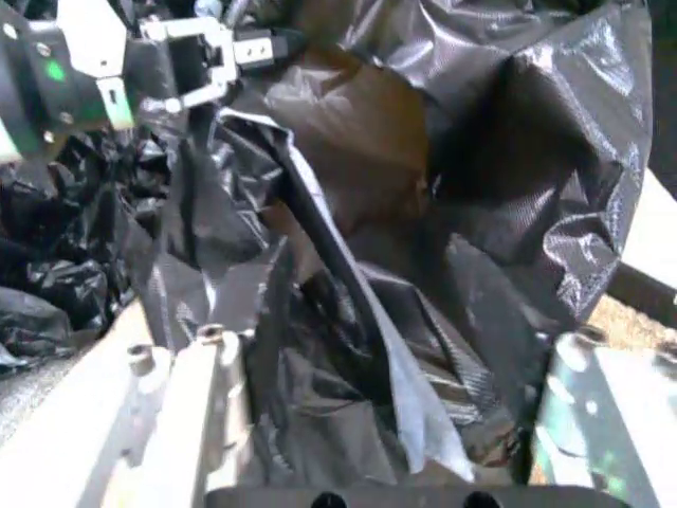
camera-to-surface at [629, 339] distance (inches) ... 18.5
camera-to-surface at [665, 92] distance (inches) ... 12.0
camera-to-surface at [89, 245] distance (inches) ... 26.7
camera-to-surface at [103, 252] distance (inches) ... 26.8
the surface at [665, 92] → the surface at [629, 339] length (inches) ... 11.0
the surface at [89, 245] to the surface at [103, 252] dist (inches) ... 1.1
